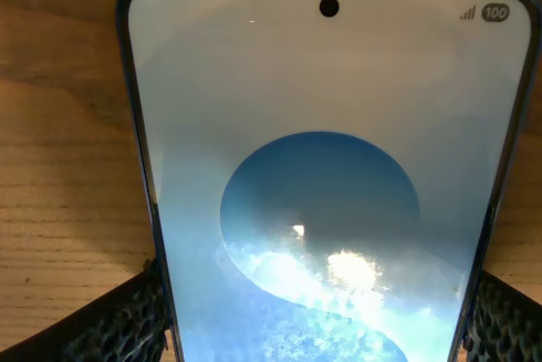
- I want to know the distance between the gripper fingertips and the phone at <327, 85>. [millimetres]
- 56 millimetres
